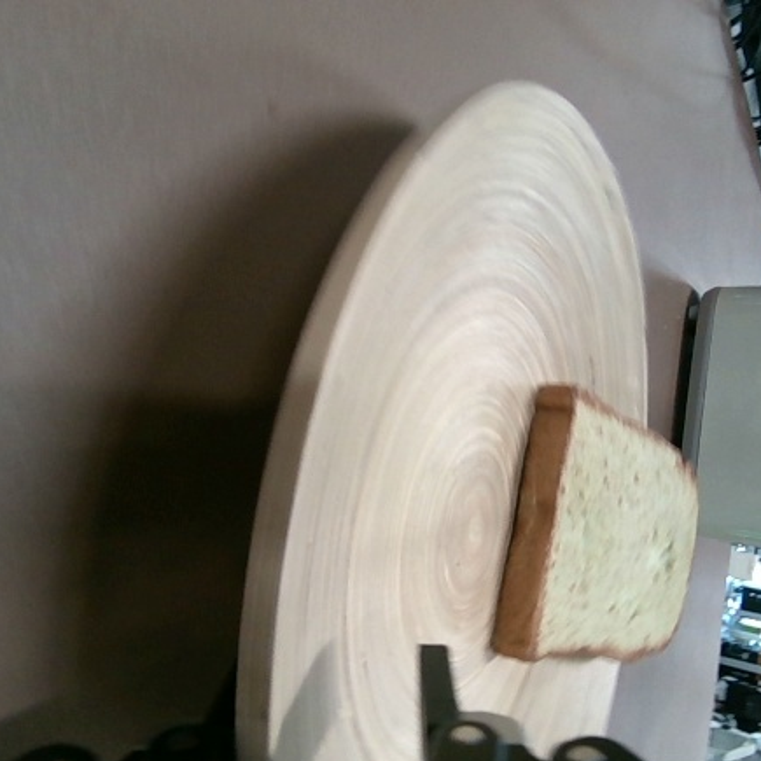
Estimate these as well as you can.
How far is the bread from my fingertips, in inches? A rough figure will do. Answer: 7 inches
